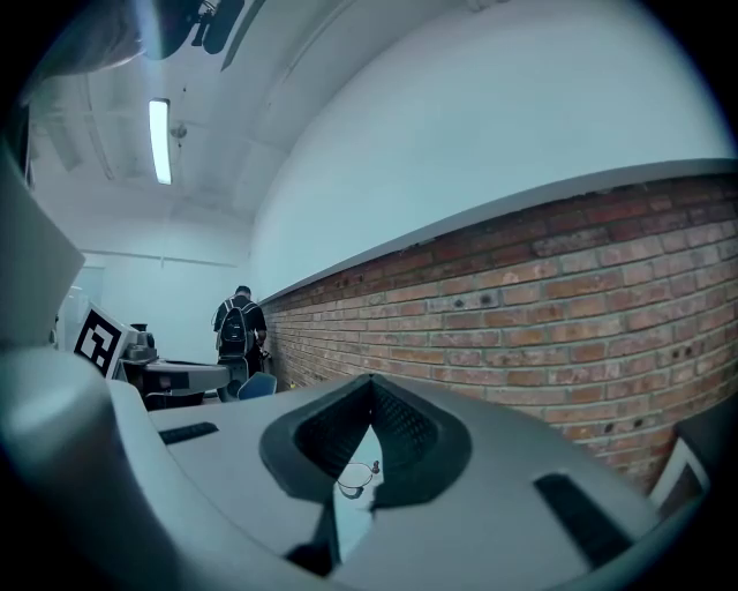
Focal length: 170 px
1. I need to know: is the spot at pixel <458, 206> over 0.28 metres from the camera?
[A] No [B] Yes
B
